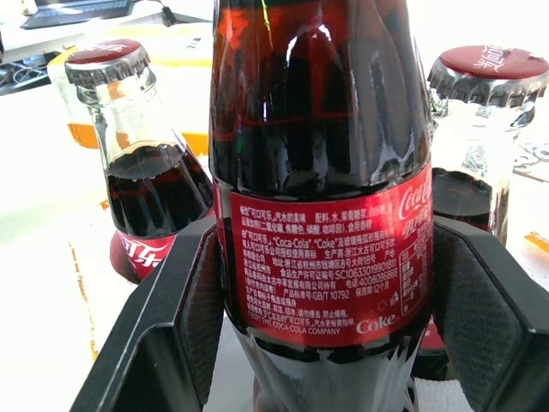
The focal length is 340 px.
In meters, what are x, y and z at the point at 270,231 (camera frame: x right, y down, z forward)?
(0.000, 0.005, 0.063)

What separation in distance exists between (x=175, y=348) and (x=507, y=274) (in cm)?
6.3

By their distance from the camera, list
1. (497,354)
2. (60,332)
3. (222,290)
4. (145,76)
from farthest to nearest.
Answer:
(60,332)
(145,76)
(222,290)
(497,354)

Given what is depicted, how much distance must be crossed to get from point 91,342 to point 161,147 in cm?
15.6

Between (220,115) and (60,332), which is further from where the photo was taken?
(60,332)

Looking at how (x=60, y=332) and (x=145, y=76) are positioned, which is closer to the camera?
(x=145, y=76)

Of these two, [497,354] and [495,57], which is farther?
[495,57]

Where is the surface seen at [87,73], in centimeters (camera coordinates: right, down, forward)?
(-6.8, -4.9, 12.5)

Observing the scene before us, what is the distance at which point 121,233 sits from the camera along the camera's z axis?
163 mm

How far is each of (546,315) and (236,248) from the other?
0.183 ft

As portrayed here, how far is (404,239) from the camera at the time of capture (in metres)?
0.066

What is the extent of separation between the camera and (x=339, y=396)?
0.075 metres

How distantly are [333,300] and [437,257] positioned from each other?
34mm

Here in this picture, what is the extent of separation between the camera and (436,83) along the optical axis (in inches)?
4.09

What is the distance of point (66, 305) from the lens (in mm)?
248

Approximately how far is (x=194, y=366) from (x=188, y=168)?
113 millimetres

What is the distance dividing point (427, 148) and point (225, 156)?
4.1 cm

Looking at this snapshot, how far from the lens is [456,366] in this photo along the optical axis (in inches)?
2.89

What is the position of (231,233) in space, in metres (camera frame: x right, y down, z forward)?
(-0.008, 0.006, 0.070)

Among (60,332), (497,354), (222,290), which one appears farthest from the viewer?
(60,332)

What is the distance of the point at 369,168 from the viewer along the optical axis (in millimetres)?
60

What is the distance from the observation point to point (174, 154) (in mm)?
158

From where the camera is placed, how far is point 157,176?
0.152 m
